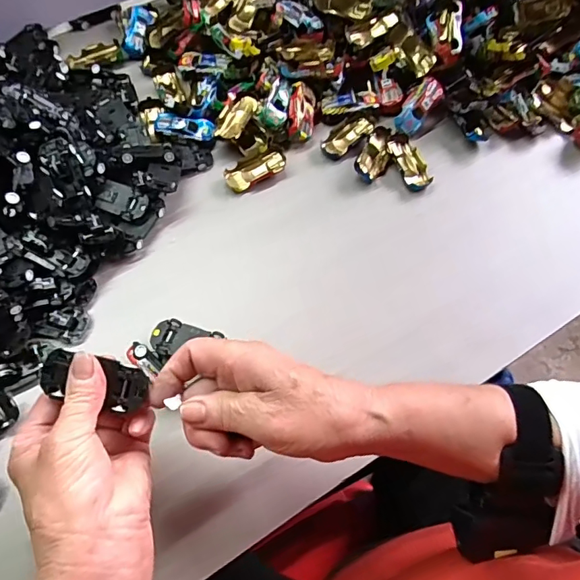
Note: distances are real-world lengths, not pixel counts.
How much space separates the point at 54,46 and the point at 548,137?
569 mm

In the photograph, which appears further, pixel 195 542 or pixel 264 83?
pixel 264 83

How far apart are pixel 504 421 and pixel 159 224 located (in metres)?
0.342

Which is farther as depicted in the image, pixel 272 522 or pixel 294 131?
pixel 294 131

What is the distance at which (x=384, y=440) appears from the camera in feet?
0.910

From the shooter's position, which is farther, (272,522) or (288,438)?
(272,522)

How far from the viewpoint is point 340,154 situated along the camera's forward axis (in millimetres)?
495

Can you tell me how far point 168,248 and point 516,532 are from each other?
0.359 m

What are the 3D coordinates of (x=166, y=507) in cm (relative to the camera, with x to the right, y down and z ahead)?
(-9.2, 16.2, 35.8)

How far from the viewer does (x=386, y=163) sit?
1.603 feet

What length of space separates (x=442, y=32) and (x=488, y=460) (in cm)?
44.6

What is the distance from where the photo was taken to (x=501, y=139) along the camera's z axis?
511 millimetres

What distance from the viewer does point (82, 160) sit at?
428mm

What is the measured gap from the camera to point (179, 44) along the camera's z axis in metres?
0.538

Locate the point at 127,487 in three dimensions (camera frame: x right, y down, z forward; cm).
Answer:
(-9.3, 11.2, 27.2)

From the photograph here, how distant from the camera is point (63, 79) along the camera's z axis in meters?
0.512

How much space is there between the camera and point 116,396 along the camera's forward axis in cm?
29.3

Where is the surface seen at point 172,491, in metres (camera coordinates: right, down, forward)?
(-0.089, 0.153, 0.363)

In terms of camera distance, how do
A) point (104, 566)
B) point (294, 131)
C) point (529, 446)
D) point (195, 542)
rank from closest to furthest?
1. point (104, 566)
2. point (529, 446)
3. point (195, 542)
4. point (294, 131)

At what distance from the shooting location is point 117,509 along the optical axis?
259 mm

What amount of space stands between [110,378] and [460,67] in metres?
0.467

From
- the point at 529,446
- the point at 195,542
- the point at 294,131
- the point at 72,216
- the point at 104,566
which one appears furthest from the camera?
the point at 294,131

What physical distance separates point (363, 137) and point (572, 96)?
0.242m
